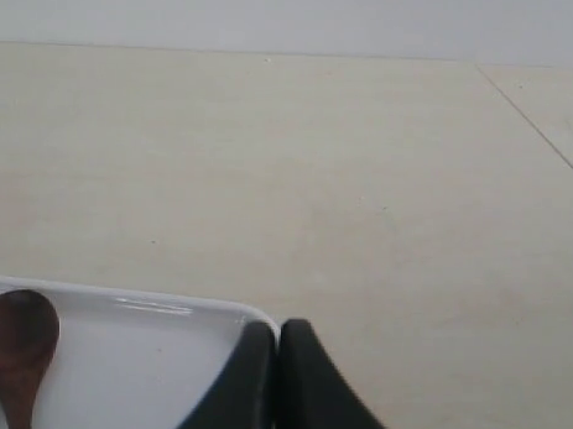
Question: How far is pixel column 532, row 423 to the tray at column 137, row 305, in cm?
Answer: 22.2 centimetres

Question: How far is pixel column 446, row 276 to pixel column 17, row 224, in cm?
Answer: 28.3 centimetres

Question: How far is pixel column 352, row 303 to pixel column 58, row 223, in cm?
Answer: 20.0 centimetres

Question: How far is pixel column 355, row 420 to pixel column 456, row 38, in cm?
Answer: 66.6 centimetres

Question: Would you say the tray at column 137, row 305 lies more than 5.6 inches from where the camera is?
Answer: yep

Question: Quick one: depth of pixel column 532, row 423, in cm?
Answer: 32.2 centimetres

